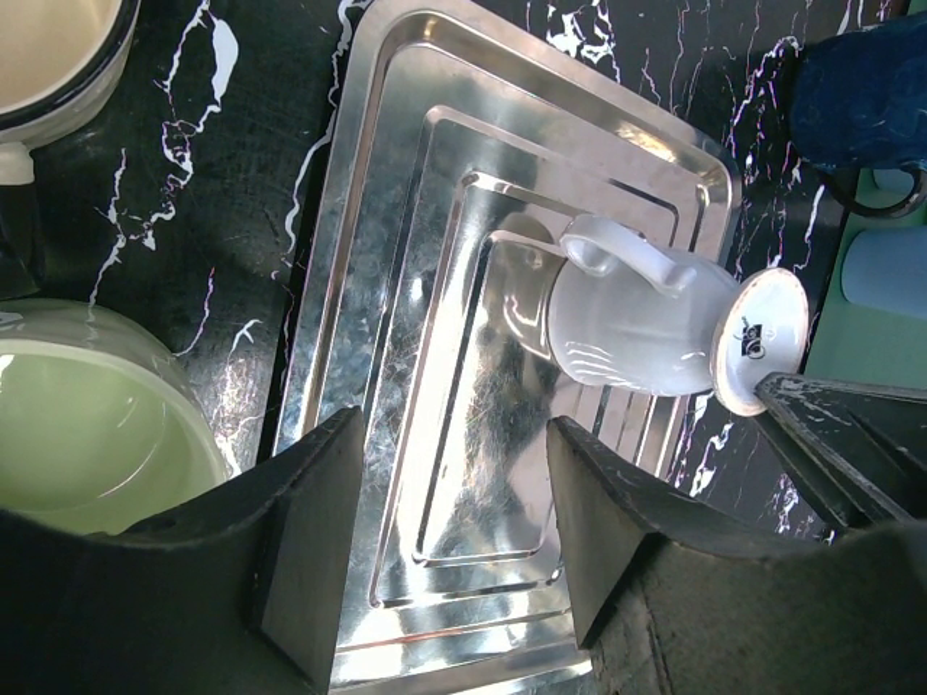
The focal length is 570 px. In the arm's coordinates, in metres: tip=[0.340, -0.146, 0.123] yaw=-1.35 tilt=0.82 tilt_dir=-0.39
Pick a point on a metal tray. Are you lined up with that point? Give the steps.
Metal tray: pixel (478, 138)
Where the gripper would land if lowered vertically: (326, 349)
Offset right in the picture ≈ 0.075 m
Offset up in the picture ≈ 0.092 m
Picture right, in the arm's axes = (cos(yaw), sin(yaw)) = (cos(-1.35), sin(-1.35)) = (0.219, -0.976)
Picture up, in the arm's axes = (-sin(yaw), cos(yaw)) = (0.976, 0.219)
Move = offset right · picture right + offset up · picture up = 0.075 · (0.219, -0.976) + 0.092 · (0.976, 0.219) = (0.106, -0.053) m
Target = tip + move = (0.340, -0.146) + (0.106, -0.053) = (0.446, -0.199) m
Distance to move = √(0.106² + (-0.053)²) = 0.119 m
Lined up (within 0.02 m)? 0.119 ≥ 0.02, so no
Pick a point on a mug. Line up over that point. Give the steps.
Mug: pixel (858, 109)
Where the gripper would land if lowered vertically: (326, 349)
Offset right in the picture ≈ 0.316 m
Offset up in the picture ≈ 0.125 m
Picture right, in the arm's axes = (cos(yaw), sin(yaw)) = (cos(-1.35), sin(-1.35)) = (0.219, -0.976)
Picture up, in the arm's axes = (-sin(yaw), cos(yaw)) = (0.976, 0.219)
Move = offset right · picture right + offset up · picture up = 0.316 · (0.219, -0.976) + 0.125 · (0.976, 0.219) = (0.191, -0.281) m
Target = tip + move = (0.340, -0.146) + (0.191, -0.281) = (0.531, -0.427) m
Distance to move = √(0.191² + (-0.281)²) = 0.340 m
Lined up before moving (within 0.02 m)? 0.340 ≥ 0.02, so no
